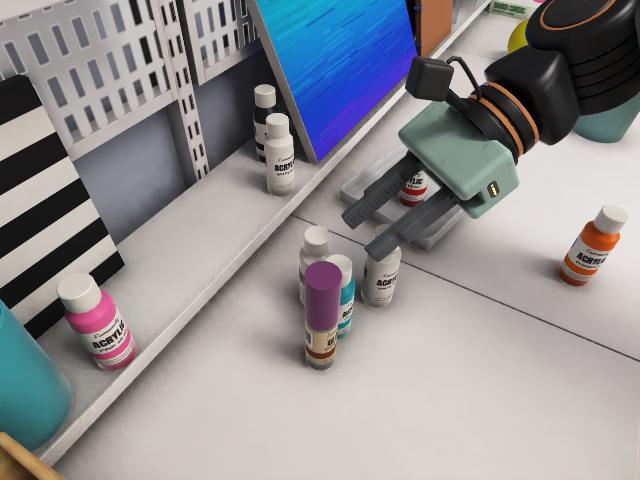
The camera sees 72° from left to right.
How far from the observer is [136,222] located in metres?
0.526

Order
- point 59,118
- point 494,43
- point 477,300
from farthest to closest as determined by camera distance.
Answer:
point 494,43
point 477,300
point 59,118

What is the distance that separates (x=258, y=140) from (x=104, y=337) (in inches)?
12.27

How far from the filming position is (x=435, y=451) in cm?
36.7

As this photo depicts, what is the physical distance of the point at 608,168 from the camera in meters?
0.649

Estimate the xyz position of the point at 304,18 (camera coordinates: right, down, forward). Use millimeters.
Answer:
(-19, -271, 537)

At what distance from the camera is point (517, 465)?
1.182ft

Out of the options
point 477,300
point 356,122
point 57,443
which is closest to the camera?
point 57,443

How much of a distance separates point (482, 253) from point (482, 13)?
837 mm

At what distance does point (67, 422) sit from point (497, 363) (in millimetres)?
378

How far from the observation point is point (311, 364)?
412 millimetres

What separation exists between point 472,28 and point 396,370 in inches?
35.75

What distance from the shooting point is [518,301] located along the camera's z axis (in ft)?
1.562

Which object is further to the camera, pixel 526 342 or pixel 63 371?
pixel 526 342

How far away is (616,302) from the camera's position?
0.478 m

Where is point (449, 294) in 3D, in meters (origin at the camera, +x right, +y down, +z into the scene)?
(0.142, 0.060, 0.481)

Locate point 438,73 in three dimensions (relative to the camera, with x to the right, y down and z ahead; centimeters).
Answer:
(7.9, -11.0, 29.1)

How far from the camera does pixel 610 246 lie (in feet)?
1.454

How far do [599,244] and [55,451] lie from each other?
518 mm

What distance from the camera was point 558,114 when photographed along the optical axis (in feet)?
1.043

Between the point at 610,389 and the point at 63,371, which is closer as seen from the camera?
the point at 63,371

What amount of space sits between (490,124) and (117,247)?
15.22 inches
